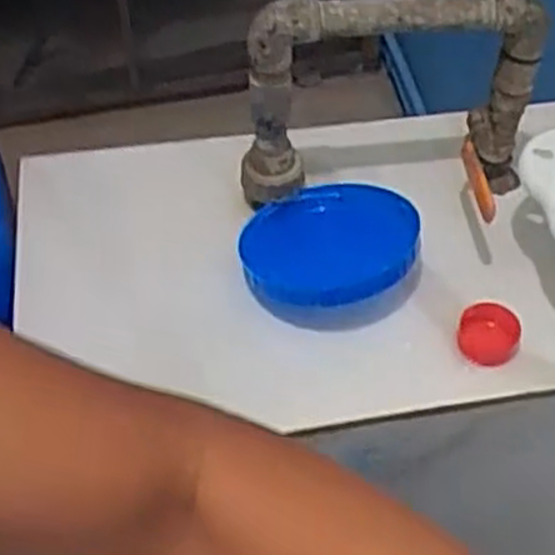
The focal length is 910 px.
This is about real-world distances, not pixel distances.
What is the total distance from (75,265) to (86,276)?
0.01m

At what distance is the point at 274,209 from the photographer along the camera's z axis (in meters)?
0.65

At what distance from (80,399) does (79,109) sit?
1864 mm

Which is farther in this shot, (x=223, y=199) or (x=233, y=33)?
(x=233, y=33)

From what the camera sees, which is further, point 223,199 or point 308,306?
point 223,199

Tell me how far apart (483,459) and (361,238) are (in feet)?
0.56

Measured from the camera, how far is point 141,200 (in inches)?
26.57

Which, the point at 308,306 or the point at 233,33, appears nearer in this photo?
the point at 308,306

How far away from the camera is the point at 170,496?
0.33 metres

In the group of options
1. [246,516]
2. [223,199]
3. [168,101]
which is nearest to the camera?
[246,516]

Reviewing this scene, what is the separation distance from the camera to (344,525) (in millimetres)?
341

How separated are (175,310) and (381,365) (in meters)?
0.14

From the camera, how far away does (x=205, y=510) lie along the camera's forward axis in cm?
33.7

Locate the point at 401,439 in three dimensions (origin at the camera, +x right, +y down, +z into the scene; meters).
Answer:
(0.080, 0.103, 0.581)

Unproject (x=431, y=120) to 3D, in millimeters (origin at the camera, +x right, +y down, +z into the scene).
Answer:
(126, -128, 732)

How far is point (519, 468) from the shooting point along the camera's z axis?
621 millimetres

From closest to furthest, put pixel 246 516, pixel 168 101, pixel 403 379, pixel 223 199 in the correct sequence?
pixel 246 516 < pixel 403 379 < pixel 223 199 < pixel 168 101

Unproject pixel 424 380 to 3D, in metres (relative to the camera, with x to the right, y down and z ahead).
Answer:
(0.094, 0.066, 0.578)

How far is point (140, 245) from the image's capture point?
0.65 meters

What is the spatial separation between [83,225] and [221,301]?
0.12 metres

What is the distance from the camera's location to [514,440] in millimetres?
604

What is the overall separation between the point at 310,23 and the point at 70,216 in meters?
0.24

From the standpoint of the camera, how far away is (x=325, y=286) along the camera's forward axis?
57.0 centimetres
